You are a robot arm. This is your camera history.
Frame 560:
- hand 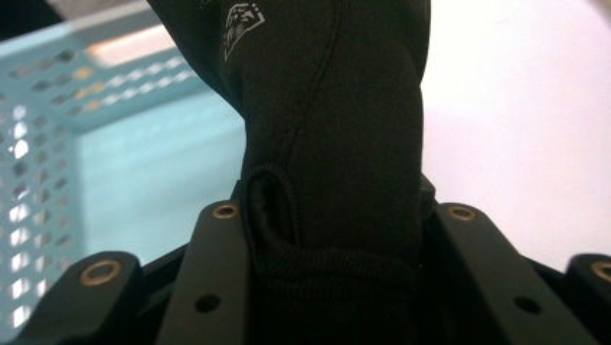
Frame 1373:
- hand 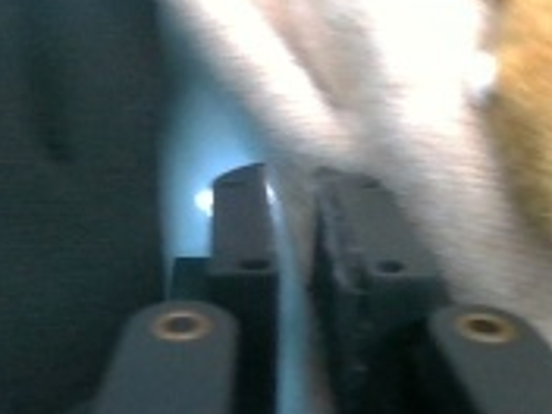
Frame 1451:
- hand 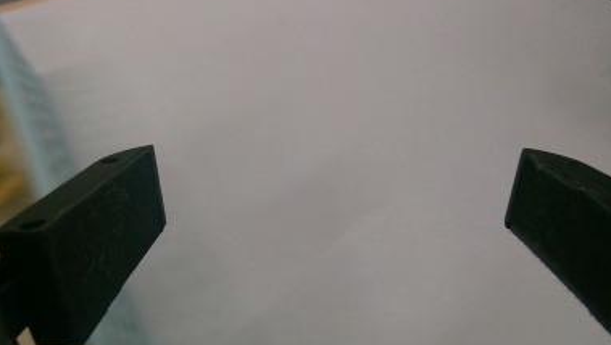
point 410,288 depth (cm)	20.5
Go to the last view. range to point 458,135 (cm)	26.6
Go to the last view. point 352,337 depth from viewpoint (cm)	18.8
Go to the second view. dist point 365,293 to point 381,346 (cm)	0.6
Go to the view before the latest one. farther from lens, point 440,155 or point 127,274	point 127,274
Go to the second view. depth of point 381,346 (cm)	7.8
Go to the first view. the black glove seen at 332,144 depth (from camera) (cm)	7.3
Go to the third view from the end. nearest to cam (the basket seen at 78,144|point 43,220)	point 43,220
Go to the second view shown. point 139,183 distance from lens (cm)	12.3
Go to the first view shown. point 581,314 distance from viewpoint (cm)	6.0
